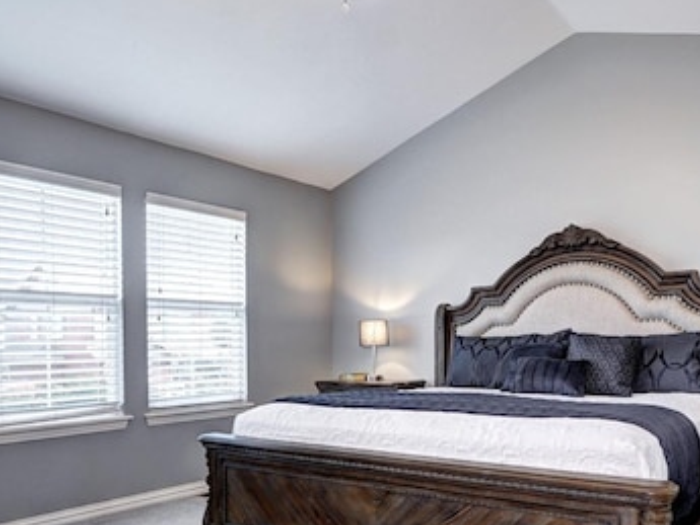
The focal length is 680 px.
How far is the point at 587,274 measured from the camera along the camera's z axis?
466 centimetres

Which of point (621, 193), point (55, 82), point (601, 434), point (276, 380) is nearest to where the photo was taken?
point (601, 434)

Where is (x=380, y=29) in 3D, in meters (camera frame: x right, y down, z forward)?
(0.19, -1.39, 4.26)

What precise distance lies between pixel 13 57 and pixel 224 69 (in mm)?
1133

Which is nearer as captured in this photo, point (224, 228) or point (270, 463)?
point (270, 463)

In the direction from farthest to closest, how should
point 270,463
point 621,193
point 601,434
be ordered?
point 621,193
point 270,463
point 601,434

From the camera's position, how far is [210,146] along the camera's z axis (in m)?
4.99

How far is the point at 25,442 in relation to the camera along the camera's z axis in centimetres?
383

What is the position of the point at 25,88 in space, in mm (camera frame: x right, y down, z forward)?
(-1805, -958, 3922)

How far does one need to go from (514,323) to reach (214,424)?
2.33 m

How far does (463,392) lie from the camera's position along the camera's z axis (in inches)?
155

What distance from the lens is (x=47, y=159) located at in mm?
4138

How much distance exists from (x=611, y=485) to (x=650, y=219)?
287 centimetres

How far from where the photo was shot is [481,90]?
5305 millimetres

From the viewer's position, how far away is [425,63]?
4.76m

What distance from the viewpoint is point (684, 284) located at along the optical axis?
14.0ft

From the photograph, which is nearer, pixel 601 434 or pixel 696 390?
pixel 601 434

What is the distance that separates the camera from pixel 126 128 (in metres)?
4.54

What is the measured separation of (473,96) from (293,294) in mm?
2125

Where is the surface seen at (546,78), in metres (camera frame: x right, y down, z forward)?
(1.42, -1.31, 5.04)

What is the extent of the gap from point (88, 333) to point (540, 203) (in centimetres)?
322

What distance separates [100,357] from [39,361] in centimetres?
40

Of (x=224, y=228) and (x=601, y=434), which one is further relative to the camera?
(x=224, y=228)
